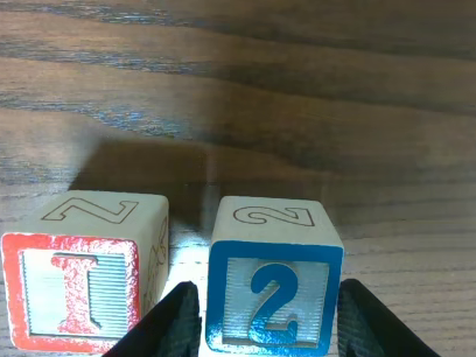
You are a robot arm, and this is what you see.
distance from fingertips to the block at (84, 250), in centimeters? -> Estimated at 4.4 cm.
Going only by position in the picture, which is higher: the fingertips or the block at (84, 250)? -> The block at (84, 250) is higher in the picture.
